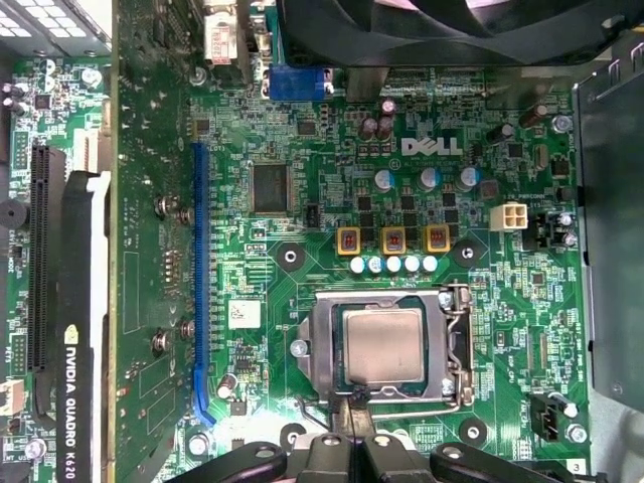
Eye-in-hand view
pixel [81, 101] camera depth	0.170 m
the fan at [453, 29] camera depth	0.114 m
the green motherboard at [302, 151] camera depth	0.170 m
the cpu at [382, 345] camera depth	0.161 m
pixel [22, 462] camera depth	0.160 m
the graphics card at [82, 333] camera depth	0.095 m
